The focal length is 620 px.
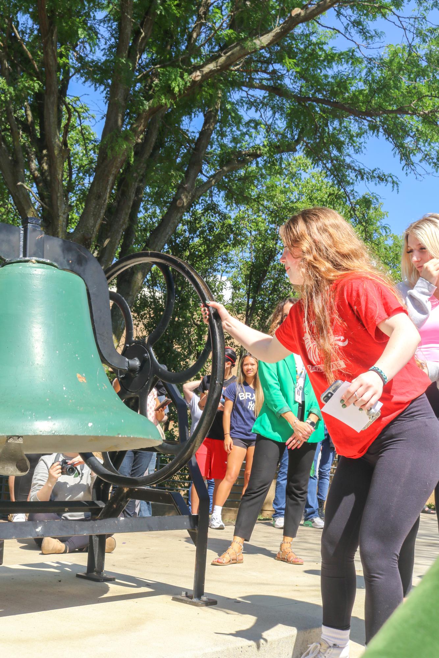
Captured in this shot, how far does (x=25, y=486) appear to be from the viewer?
19.5ft

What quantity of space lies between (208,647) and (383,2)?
1013 centimetres

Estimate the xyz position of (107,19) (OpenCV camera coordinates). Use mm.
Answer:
(-1632, -4496, 9016)

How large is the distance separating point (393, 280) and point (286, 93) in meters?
8.27

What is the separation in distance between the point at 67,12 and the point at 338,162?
17.0 feet

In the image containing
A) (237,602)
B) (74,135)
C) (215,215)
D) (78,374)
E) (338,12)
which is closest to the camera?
(78,374)

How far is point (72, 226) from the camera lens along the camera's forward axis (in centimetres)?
1709

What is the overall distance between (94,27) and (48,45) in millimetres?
1363

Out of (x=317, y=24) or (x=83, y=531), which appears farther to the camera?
(x=317, y=24)

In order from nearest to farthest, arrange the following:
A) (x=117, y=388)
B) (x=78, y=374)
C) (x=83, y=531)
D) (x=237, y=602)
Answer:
(x=78, y=374) → (x=83, y=531) → (x=237, y=602) → (x=117, y=388)

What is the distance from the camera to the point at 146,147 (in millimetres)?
9672

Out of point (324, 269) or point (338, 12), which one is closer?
point (324, 269)

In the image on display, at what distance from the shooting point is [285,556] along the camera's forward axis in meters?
4.71

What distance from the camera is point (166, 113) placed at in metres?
9.80

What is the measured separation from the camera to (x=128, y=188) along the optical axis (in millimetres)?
9711

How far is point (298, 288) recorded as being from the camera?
2561 mm

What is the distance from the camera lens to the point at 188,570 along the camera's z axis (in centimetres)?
422

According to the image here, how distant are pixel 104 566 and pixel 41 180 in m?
7.01

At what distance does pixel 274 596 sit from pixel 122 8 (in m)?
7.69

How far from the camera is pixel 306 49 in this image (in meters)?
10.1

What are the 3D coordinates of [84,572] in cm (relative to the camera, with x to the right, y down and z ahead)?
(-83, 149, 381)

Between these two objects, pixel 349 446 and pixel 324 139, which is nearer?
pixel 349 446

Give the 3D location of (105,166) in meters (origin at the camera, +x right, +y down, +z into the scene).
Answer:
(-1.54, -2.18, 8.34)
